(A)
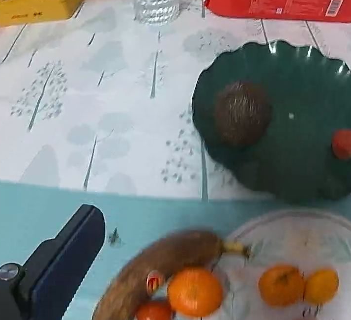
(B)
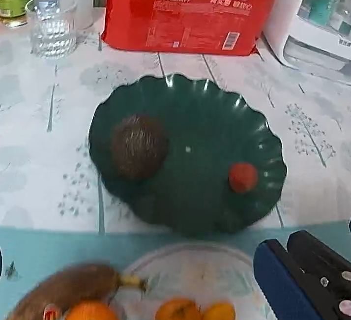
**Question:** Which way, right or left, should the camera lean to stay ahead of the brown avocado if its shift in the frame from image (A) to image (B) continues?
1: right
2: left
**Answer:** 2

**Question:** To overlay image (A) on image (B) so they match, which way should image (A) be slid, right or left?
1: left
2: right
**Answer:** 1

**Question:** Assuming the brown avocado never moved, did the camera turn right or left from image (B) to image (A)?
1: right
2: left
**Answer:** 2

